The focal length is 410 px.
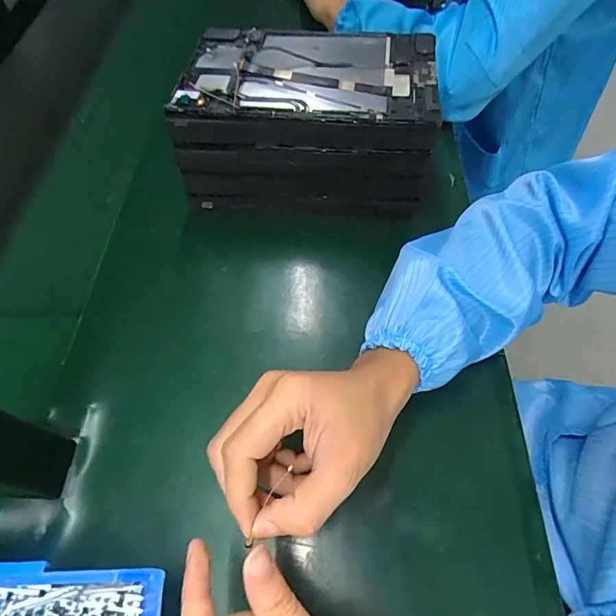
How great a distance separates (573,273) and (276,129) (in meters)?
0.274

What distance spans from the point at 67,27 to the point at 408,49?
69.55 inches

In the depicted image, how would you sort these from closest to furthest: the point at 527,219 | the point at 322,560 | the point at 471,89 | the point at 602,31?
the point at 322,560, the point at 527,219, the point at 471,89, the point at 602,31

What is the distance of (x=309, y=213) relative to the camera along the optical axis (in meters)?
0.434

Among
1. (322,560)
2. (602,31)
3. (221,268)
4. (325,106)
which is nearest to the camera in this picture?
(322,560)

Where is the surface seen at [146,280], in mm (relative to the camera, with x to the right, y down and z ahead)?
(-161, -27, 405)

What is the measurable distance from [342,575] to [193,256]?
1.014 ft

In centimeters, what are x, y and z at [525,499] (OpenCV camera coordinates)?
(16.1, 14.2, 30.1)

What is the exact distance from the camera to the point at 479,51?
0.441 meters

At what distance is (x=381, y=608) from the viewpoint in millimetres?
271

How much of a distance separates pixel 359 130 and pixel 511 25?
0.232 meters

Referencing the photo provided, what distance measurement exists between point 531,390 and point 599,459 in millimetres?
170

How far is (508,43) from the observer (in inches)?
17.19

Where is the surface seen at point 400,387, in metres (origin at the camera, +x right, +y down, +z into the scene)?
(0.062, 0.053, 0.269)

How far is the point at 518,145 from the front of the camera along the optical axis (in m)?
0.743

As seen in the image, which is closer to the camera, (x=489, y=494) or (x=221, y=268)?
(x=489, y=494)

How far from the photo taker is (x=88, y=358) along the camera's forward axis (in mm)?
367

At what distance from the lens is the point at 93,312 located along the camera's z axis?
0.390 meters

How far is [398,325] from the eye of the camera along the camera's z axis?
292mm

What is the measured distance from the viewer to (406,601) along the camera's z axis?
0.271 meters

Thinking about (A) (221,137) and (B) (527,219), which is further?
(A) (221,137)

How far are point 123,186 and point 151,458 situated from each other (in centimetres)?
31.5

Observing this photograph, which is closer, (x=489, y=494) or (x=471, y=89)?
(x=489, y=494)
